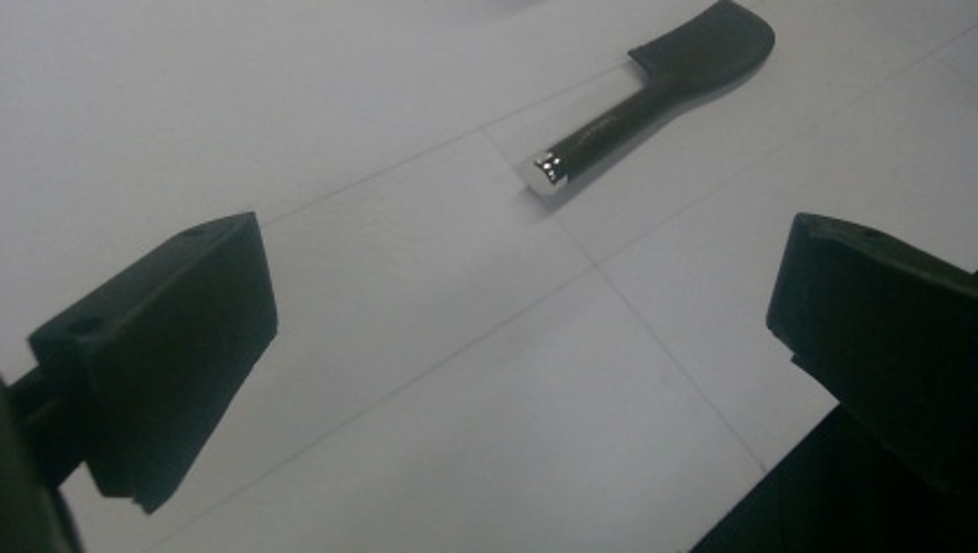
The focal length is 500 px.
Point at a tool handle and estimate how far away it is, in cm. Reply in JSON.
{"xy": [573, 155], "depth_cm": 23.1}
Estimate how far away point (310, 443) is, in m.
0.181
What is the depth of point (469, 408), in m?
0.194
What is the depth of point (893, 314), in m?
0.069
